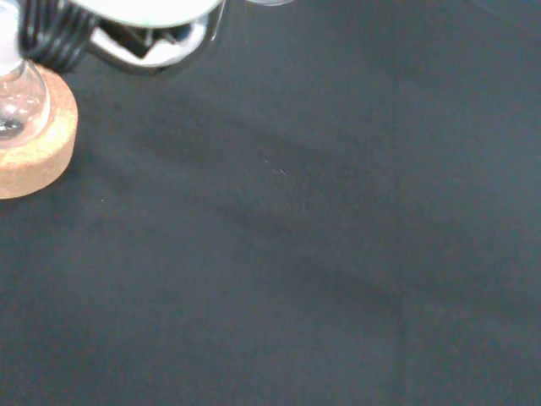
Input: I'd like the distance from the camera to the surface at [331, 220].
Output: About 36.1 centimeters.
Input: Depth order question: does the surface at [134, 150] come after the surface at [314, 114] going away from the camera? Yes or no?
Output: No.
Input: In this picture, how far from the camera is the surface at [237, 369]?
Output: About 28.1 centimeters.
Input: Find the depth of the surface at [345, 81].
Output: About 44.2 centimeters.
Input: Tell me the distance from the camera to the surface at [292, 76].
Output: About 41.7 centimeters.
